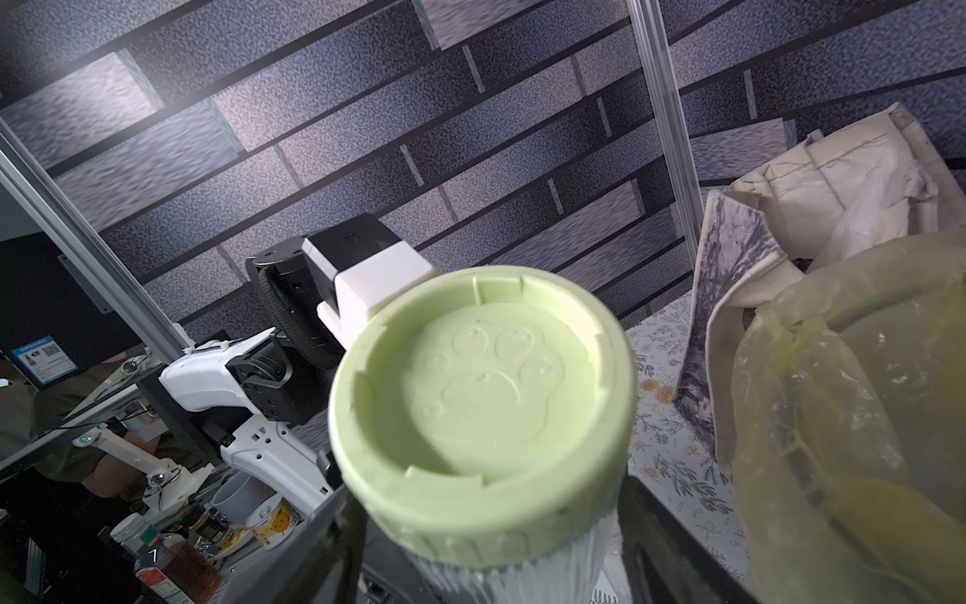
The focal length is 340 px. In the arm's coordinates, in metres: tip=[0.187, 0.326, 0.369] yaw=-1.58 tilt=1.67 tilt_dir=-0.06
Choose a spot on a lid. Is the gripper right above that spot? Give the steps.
Lid: pixel (481, 398)
Spot straight below the gripper: (489, 497)
Error right in the image ≈ 0.012 m, ignoring height (the point only appears left of the landing spot because of the viewpoint)
Error up in the image ≈ -0.002 m
Image right, in the arm's axes = (cos(yaw), sin(yaw)) = (cos(-1.58), sin(-1.58)) = (-0.009, -1.000)
Image up, in the arm's axes = (-sin(yaw), cos(yaw)) = (1.000, -0.009)
Move = error right · image right + error up · image up = 0.012 · (-0.009, -1.000) + (-0.002) · (1.000, -0.009) = (-0.002, -0.012) m
Target = tip + move = (0.187, 0.326) + (-0.002, -0.012) = (0.185, 0.314) m
Distance to move = √((-0.002)² + (-0.012)²) = 0.012 m
Lined up (within 0.02 m)? 0.012 < 0.02, so yes
